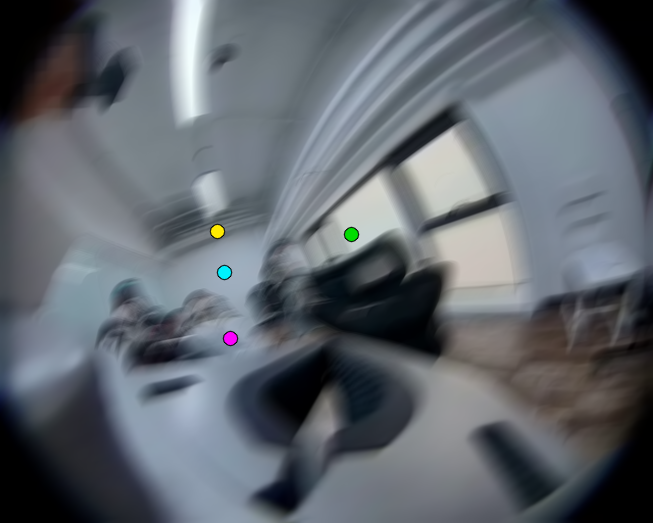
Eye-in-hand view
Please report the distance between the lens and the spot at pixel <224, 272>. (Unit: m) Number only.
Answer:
3.48
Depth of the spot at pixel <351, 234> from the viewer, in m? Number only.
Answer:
2.52
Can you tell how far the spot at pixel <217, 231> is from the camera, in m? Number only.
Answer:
3.18
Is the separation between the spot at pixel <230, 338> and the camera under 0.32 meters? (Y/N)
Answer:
Y.
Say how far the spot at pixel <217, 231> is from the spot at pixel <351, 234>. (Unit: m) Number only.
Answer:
3.13
